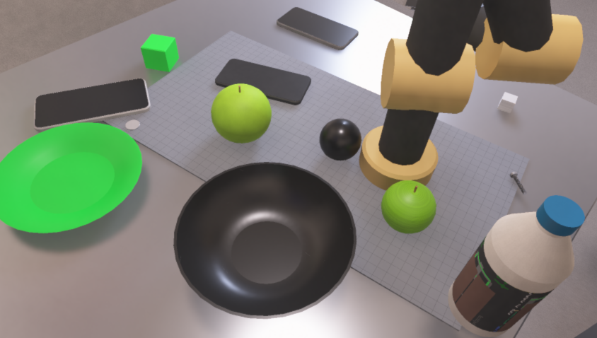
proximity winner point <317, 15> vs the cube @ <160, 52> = the cube @ <160, 52>
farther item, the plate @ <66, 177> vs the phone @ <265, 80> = the phone
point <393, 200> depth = 49 cm
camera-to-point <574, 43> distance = 45 cm
